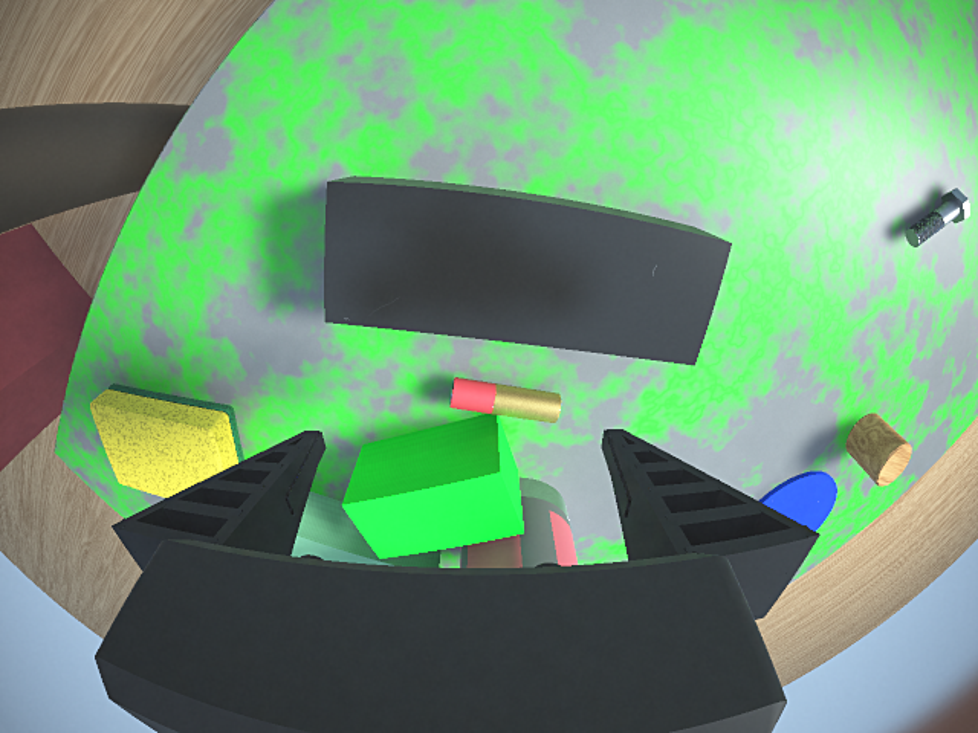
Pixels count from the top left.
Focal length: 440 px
<question>vertical gripper-frame offset to the block at (517, 269)?</question>
<answer>up: 36mm</answer>
<question>Need the left-right offset of the sponge at (164, 439) wrt the fingertips.</question>
<answer>left: 168mm</answer>
<question>In the wrist camera image, does the gripper need to move up or down to point straight at the block at (436, 489)?</question>
<answer>down</answer>
<question>The bolt at (940, 217) sits on which side of the fingers, left or right?</question>
<answer>right</answer>
<question>distance left right from fingers to the coaster at (804, 498)?</question>
<answer>right: 235mm</answer>
<question>How much left-right adjustment before the fingers are lined up with the surface at (825, 216)?</question>
<answer>right: 176mm</answer>
<question>Looking at the wrist camera feed, what's the up/down separation between the surface at (602, 287) and the gripper's pointing line?</question>
<answer>up: 30mm</answer>
